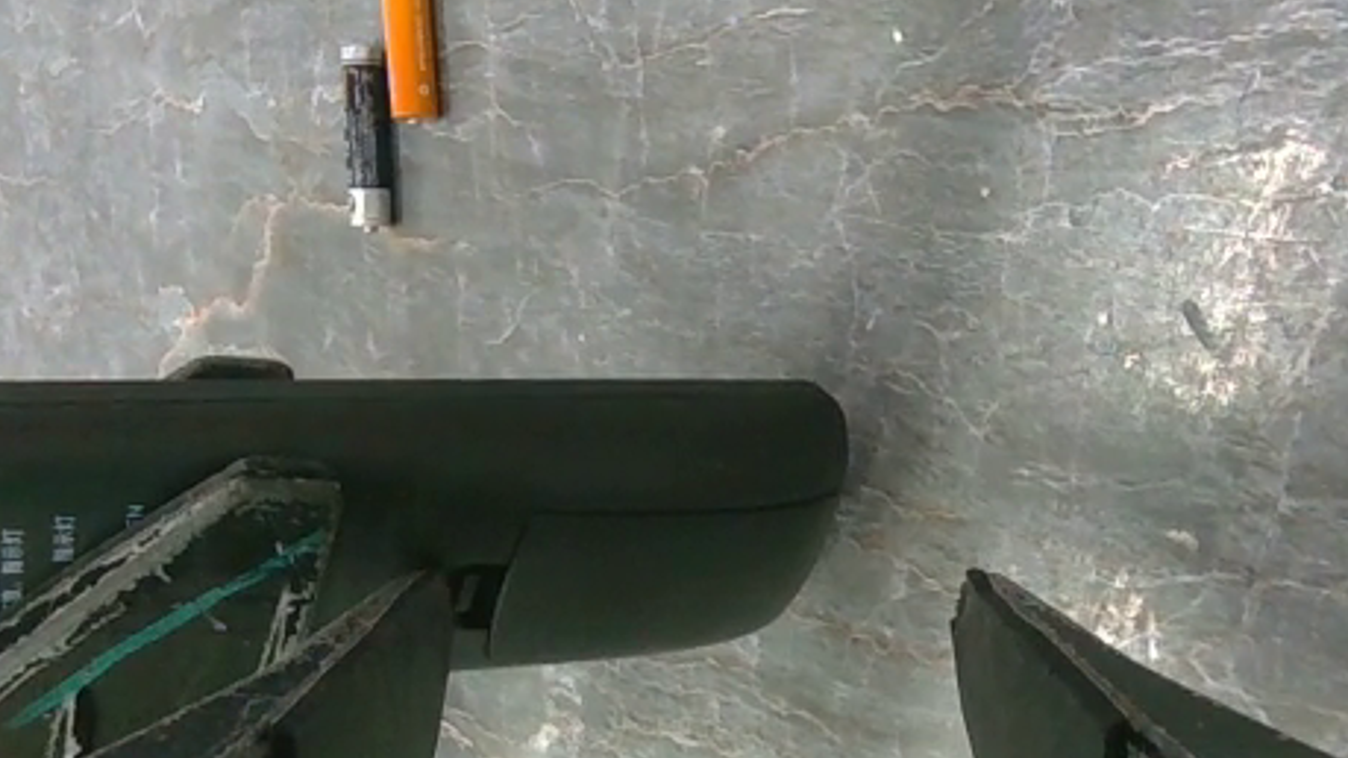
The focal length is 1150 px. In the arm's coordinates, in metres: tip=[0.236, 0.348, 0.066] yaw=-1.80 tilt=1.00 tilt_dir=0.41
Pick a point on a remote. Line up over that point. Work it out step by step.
Remote: pixel (512, 477)
Going straight down, the gripper lands at: (926, 533)
Error right in the image ≈ -0.018 m
Error up in the image ≈ 0.016 m
Image right, in the arm's axes = (cos(yaw), sin(yaw)) = (cos(-1.80), sin(-1.80)) = (-0.227, -0.974)
Image up, in the arm's axes = (-sin(yaw), cos(yaw)) = (0.974, -0.227)
Move = error right * image right + error up * image up = -0.018 * (-0.227, -0.974) + 0.016 * (0.974, -0.227) = (0.020, 0.014) m
Goal = tip + move = (0.236, 0.348) + (0.020, 0.014) = (0.256, 0.362) m
Length of the move = sqrt(0.020^2 + 0.014^2) = 0.024 m
Already lined up (within 0.02 m)? 0.024 >= 0.02, so no
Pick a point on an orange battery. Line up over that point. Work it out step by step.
Orange battery: pixel (406, 13)
Going straight down, the gripper lands at: (926, 533)
Error right in the image ≈ -0.126 m
Error up in the image ≈ 0.102 m
Image right, in the arm's axes = (cos(yaw), sin(yaw)) = (cos(-1.80), sin(-1.80)) = (-0.227, -0.974)
Image up, in the arm's axes = (-sin(yaw), cos(yaw)) = (0.974, -0.227)
Move = error right * image right + error up * image up = -0.126 * (-0.227, -0.974) + 0.102 * (0.974, -0.227) = (0.128, 0.100) m
Goal = tip + move = (0.236, 0.348) + (0.128, 0.100) = (0.364, 0.448) m
Length of the move = sqrt(0.128^2 + 0.100^2) = 0.162 m
Already lined up (within 0.02 m)? 0.162 >= 0.02, so no
